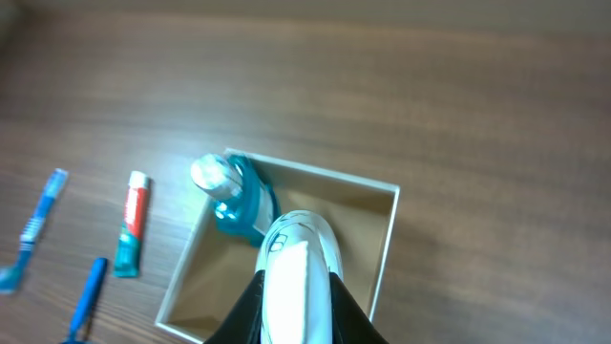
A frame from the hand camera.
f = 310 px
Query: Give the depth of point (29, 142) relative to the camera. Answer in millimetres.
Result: 535 millimetres.
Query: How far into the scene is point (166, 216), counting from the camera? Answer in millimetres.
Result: 437 millimetres.
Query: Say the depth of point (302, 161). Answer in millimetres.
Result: 433 millimetres.
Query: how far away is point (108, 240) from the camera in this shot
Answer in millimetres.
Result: 438 millimetres.
